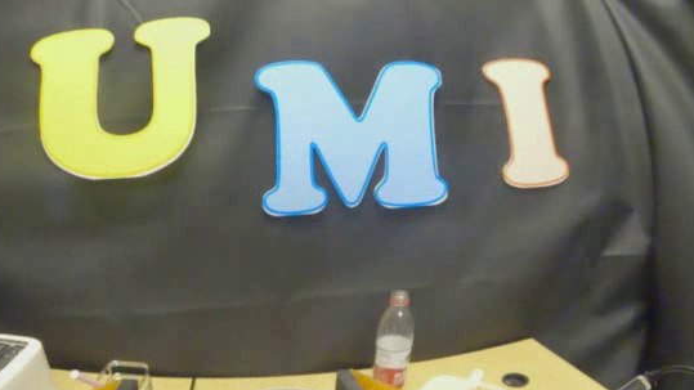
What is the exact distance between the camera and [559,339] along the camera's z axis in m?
0.946

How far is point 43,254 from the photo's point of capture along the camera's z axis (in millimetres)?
620

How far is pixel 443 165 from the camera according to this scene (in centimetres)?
82.4

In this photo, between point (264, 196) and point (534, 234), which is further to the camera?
point (534, 234)

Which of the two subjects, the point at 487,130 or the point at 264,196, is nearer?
the point at 264,196

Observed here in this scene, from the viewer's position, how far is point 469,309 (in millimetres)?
879

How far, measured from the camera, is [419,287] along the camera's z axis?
83.8 cm

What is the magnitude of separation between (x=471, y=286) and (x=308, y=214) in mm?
418

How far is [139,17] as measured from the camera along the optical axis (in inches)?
25.22

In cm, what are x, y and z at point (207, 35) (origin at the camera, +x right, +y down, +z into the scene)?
(-23.9, -34.0, 67.9)

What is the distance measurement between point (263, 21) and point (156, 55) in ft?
0.709

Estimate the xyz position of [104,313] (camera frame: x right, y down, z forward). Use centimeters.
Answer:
(-45.9, 27.0, 67.2)

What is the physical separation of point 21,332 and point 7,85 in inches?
23.49

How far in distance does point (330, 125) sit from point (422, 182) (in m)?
0.227

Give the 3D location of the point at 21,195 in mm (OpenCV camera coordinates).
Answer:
(-601, -3, 594)

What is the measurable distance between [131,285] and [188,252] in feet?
0.445

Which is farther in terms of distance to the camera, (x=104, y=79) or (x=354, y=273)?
(x=354, y=273)

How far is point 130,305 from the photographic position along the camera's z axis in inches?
27.01

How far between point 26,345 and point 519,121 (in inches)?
42.90

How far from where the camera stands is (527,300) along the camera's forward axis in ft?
3.035

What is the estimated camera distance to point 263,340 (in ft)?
2.529
